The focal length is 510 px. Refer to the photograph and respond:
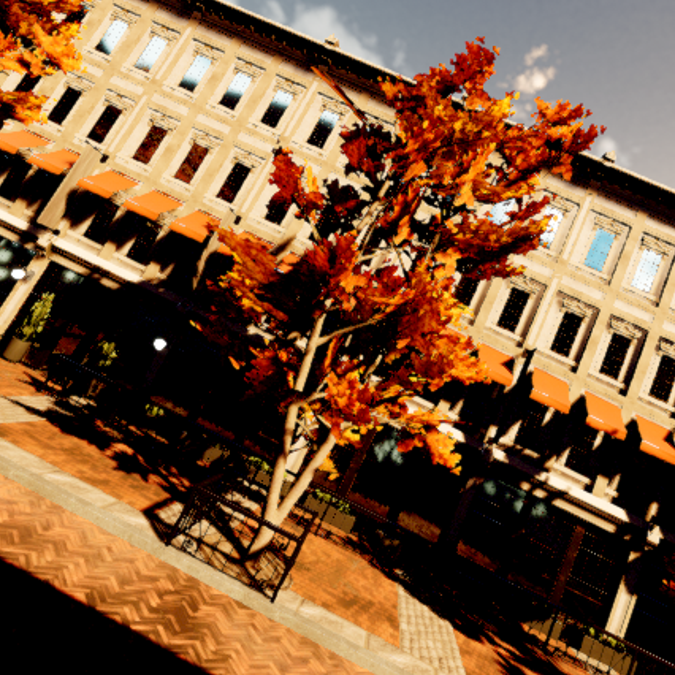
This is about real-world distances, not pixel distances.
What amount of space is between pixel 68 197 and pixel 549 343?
15763mm

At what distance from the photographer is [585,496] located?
1432 centimetres

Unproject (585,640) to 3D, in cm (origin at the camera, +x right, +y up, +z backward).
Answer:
(657, -787, -1362)

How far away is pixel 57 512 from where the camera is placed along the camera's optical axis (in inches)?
353

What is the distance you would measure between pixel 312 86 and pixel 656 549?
1779 cm

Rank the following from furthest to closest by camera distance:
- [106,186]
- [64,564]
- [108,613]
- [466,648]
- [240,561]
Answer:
[106,186]
[466,648]
[240,561]
[64,564]
[108,613]

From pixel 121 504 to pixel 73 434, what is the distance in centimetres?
332

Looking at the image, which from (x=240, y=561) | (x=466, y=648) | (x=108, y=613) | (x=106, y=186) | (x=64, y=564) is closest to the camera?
(x=108, y=613)

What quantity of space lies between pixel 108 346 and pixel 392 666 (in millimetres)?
11455

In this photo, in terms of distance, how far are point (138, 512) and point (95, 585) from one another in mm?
2409

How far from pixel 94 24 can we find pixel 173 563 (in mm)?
18169

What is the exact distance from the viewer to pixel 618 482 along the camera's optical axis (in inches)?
575

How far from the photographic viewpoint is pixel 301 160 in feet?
54.4

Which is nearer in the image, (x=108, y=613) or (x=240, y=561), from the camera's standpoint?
(x=108, y=613)

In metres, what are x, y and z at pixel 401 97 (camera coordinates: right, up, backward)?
(1.44, 5.34, -10.63)

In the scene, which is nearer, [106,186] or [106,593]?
[106,593]

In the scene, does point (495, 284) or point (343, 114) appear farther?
point (343, 114)

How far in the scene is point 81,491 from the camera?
9.69m

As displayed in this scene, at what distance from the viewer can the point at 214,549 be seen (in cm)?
900

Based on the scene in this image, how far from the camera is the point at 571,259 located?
15.4m

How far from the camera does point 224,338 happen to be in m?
10.3

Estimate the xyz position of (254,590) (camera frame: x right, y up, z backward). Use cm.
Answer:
(-128, -404, -897)

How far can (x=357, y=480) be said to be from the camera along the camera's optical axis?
15.4 m
